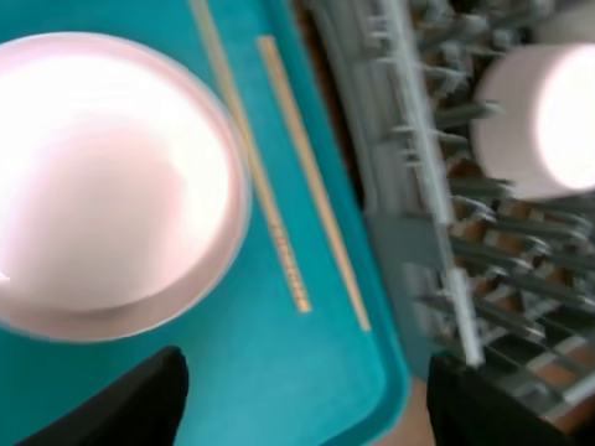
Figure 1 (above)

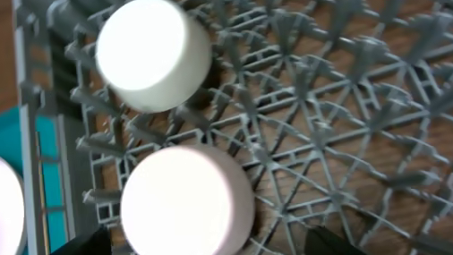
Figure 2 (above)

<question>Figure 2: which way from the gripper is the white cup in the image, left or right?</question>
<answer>left</answer>
